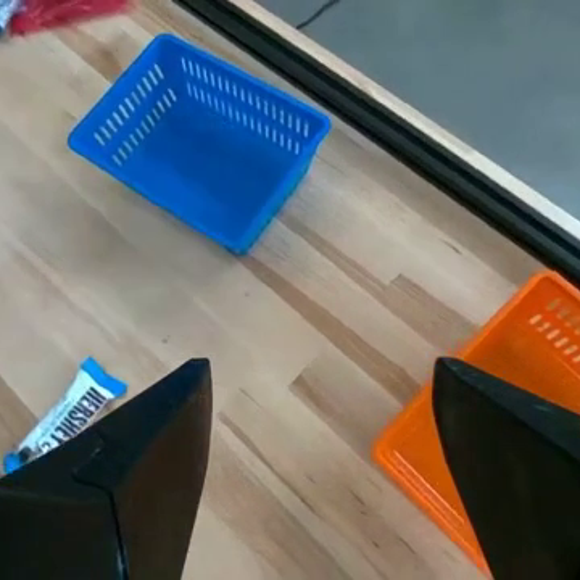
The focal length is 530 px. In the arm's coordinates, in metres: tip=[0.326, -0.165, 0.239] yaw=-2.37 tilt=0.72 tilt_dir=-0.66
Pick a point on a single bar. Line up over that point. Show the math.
Single bar: pixel (62, 419)
Spot straight below the gripper: (343, 449)
Gap right in the image ≈ -0.186 m
Gap up in the image ≈ 0.017 m
Image right, in the arm's axes = (cos(yaw), sin(yaw)) = (cos(-2.37), sin(-2.37)) = (-0.717, -0.697)
Image up, in the arm's axes = (-sin(yaw), cos(yaw)) = (0.697, -0.717)
Move = gap right · image right + gap up · image up = -0.186 · (-0.717, -0.697) + 0.017 · (0.697, -0.717) = (0.145, 0.117) m
New position = tip + move = (0.326, -0.165) + (0.145, 0.117) = (0.471, -0.048) m
Distance to move = √(0.145² + 0.117²) = 0.186 m
Lined up before moving (within 0.02 m)? 0.186 ≥ 0.02, so no
